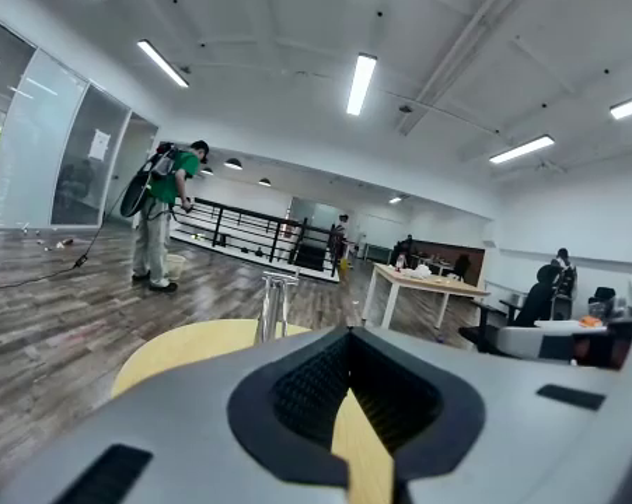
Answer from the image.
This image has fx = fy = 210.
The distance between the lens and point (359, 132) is 3.77 m.
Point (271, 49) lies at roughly 2.56 m from the camera.
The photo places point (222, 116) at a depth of 3.87 m.
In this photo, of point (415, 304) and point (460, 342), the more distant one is point (415, 304).
